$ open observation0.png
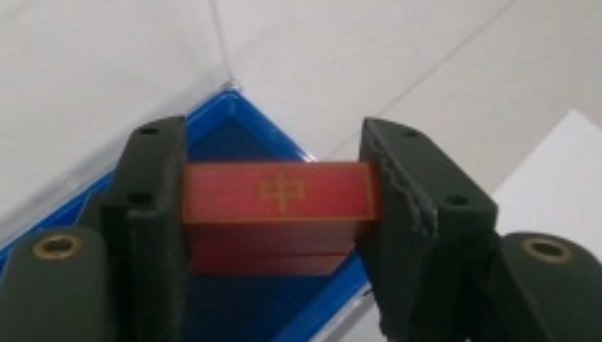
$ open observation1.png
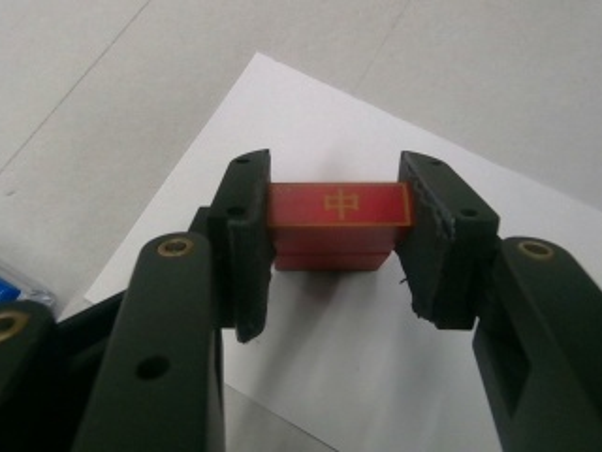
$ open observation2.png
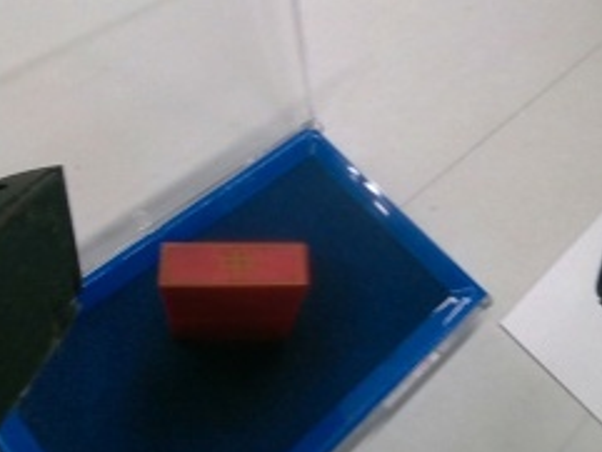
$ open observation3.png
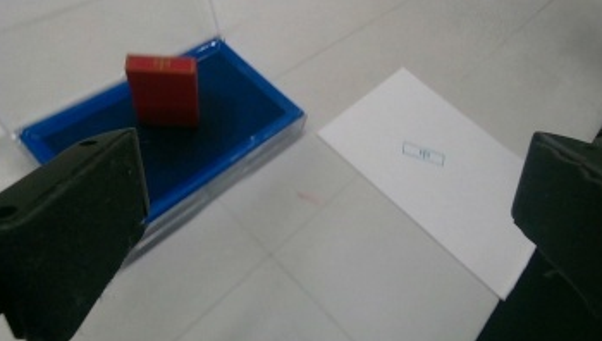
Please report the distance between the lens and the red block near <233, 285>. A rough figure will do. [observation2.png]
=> approx. 12 centimeters
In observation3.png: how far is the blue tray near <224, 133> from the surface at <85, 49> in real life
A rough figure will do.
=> approx. 12 centimeters
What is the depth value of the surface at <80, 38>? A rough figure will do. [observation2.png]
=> approx. 22 centimeters
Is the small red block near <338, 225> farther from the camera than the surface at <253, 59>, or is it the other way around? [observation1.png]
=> the surface at <253, 59>
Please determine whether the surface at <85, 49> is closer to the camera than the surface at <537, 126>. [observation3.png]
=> yes
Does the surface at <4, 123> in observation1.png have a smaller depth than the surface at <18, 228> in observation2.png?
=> no
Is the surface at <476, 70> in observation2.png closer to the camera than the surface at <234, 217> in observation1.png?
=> no
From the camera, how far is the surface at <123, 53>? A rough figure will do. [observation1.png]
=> approx. 16 centimeters
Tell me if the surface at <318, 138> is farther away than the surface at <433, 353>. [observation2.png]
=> yes
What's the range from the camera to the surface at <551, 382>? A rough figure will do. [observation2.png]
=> approx. 17 centimeters
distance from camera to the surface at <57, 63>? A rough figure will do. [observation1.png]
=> approx. 15 centimeters
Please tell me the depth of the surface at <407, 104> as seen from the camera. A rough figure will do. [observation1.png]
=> approx. 15 centimeters
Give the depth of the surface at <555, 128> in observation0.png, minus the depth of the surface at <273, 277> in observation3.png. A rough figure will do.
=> 5 centimeters
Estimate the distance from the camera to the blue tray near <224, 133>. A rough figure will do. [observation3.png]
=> approx. 22 centimeters
